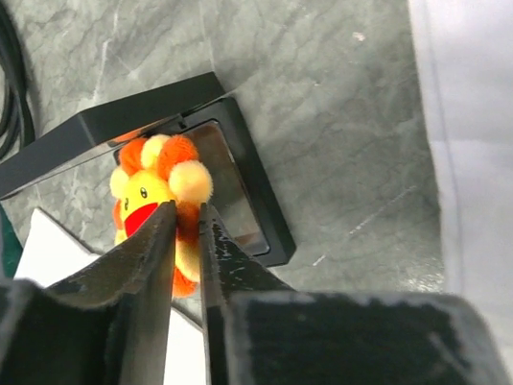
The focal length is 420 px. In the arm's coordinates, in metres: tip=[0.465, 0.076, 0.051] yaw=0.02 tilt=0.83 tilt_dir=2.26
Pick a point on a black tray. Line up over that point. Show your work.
Black tray: at (87, 137)
Where the gripper would land: (228, 192)
Error right in the picture ≈ -0.005 m
Error up in the picture ≈ 0.033 m
Picture right, in the arm's axes = (cos(yaw), sin(yaw)) = (cos(0.02), sin(0.02)) = (1.000, 0.020)
Picture up, in the arm's axes = (-sin(yaw), cos(yaw)) = (-0.020, 1.000)
Move = error right * picture right + error up * picture up = -0.005 * (1.000, 0.020) + 0.033 * (-0.020, 1.000) = (-0.006, 0.033) m
Goal = tip + move = (0.465, 0.076) + (-0.006, 0.033) = (0.459, 0.109) m
Length of the move = sqrt((-0.006)^2 + 0.033^2) = 0.034 m
Lined up to begin with (within 0.02 m)? 0.034 >= 0.02, so no
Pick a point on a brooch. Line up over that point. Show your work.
Brooch: at (150, 190)
Where the gripper would land: (228, 192)
Error right in the picture ≈ -0.014 m
Error up in the picture ≈ 0.007 m
Picture right, in the arm's axes = (cos(yaw), sin(yaw)) = (cos(0.02), sin(0.02)) = (1.000, 0.020)
Picture up, in the arm's axes = (-sin(yaw), cos(yaw)) = (-0.020, 1.000)
Move = error right * picture right + error up * picture up = -0.014 * (1.000, 0.020) + 0.007 * (-0.020, 1.000) = (-0.014, 0.007) m
Goal = tip + move = (0.465, 0.076) + (-0.014, 0.007) = (0.451, 0.083) m
Length of the move = sqrt((-0.014)^2 + 0.007^2) = 0.016 m
Lined up to begin with (within 0.02 m)? 0.016 < 0.02, so yes
